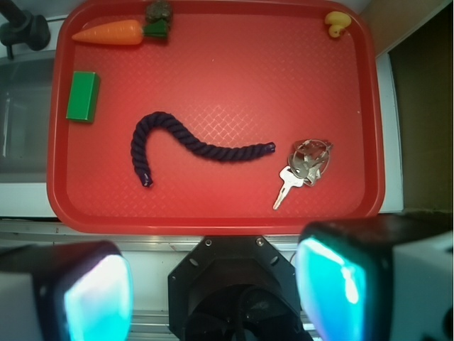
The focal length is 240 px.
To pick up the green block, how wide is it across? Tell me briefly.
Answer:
My estimate is 0.032 metres.
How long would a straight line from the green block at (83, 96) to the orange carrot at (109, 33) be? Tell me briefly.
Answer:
I'd say 0.086 metres.
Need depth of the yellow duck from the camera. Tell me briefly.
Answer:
Roughly 0.287 metres from the viewpoint.
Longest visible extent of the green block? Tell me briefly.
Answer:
About 0.060 metres, I think.
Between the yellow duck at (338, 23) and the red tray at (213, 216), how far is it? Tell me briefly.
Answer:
Best guess: 0.295 metres.
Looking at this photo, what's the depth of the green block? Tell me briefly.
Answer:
The green block sits about 0.268 metres away.
